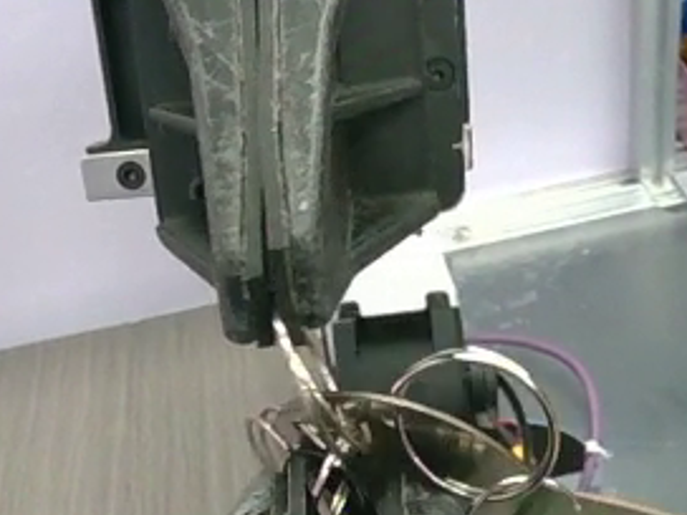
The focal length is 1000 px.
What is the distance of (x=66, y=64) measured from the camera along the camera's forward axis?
0.736 meters

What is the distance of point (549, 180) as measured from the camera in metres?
0.848

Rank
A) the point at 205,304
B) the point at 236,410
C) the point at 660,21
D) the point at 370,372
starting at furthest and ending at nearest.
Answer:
the point at 205,304 > the point at 660,21 > the point at 236,410 > the point at 370,372

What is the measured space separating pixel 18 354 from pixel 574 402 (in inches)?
17.49

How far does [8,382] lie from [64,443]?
9.9 centimetres

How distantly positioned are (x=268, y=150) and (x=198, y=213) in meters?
0.066

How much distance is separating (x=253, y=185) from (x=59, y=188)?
68.9 centimetres

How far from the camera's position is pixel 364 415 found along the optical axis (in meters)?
0.139

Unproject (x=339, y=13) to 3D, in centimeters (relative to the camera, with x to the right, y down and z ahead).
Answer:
(0.0, -3.4, 14.6)

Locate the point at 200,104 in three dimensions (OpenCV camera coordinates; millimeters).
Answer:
(-19, -20, 139)

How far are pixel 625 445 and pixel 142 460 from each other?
32.3cm

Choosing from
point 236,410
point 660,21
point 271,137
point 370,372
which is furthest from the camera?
point 660,21

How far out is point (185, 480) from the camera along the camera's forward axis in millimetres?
654

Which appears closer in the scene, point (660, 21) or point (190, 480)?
point (190, 480)

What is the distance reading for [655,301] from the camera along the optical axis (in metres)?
0.713

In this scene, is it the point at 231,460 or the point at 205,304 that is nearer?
the point at 231,460

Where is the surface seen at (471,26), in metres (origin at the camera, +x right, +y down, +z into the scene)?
(0.096, -0.172, 0.768)

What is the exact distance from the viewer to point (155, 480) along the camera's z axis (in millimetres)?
658

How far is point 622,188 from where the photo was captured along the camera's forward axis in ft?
2.737

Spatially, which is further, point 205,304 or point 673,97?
point 205,304

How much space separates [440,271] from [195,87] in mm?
385

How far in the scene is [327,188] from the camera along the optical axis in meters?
0.137

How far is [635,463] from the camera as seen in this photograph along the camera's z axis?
59.3 cm
